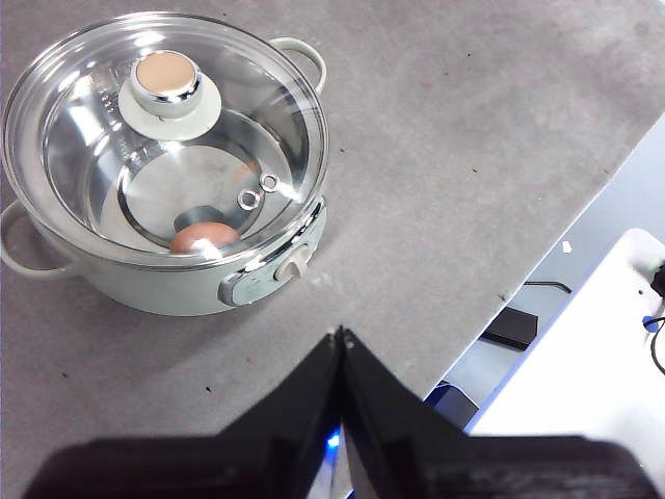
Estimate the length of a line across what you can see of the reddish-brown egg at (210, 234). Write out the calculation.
Real span ≈ 5.1 cm
Opposite edges: (171, 243), (234, 229)
Apparent span = √((234 - 171)² + (243 - 229)²) = 65 px
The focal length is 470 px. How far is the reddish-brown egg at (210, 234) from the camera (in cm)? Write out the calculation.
Distance = focal length × real span / apparent span = 470 × 5.1 / 65 = 36.9 cm
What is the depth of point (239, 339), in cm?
45.7
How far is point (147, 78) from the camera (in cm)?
32.5
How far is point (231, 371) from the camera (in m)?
0.444
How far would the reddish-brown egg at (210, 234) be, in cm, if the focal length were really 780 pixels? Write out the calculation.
Distance = focal length × real span / apparent span = 780 × 5.1 / 65 = 61.2 cm
